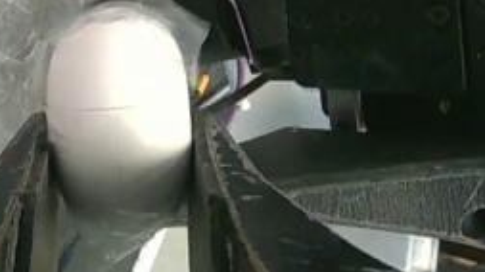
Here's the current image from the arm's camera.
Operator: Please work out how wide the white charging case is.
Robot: 2.4 centimeters
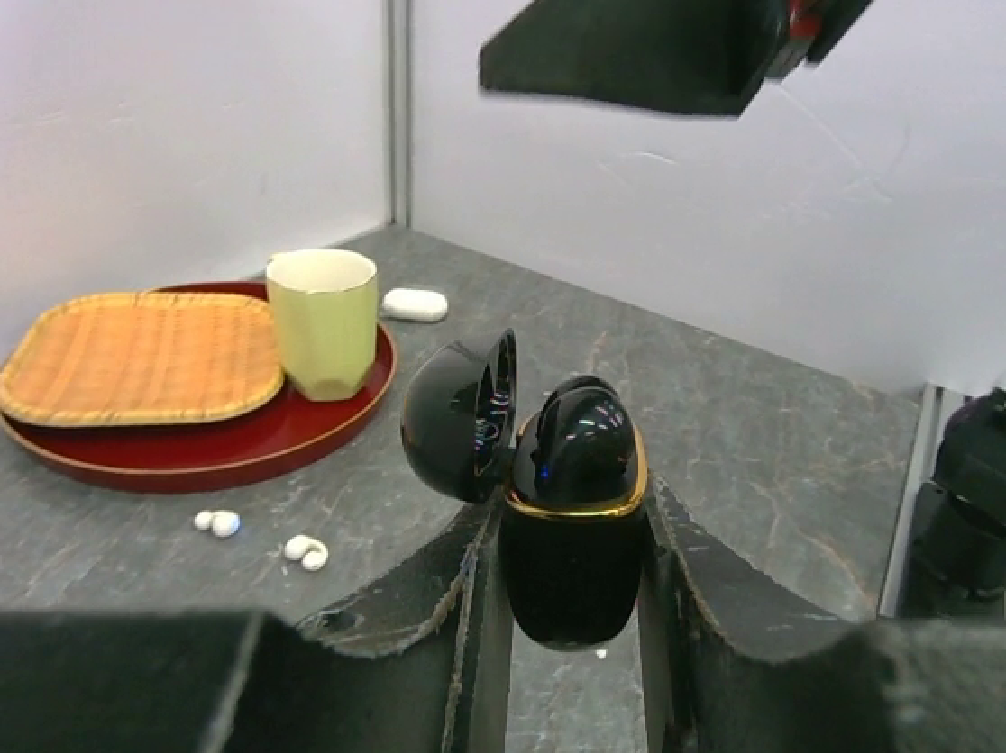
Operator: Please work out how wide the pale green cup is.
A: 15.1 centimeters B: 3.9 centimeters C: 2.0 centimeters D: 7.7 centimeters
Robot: D
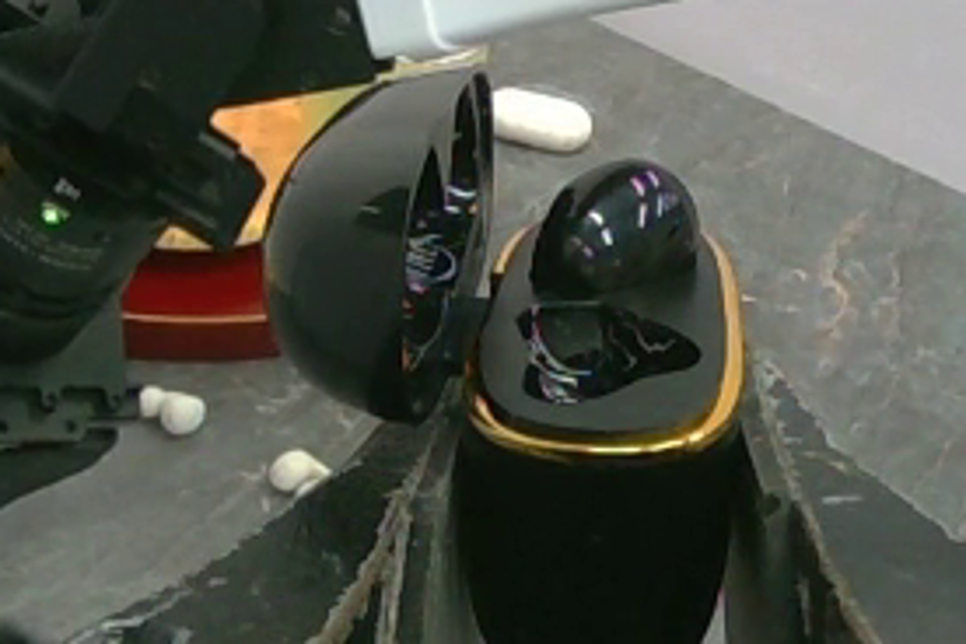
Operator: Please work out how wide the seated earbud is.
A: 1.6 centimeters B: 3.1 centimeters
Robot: A
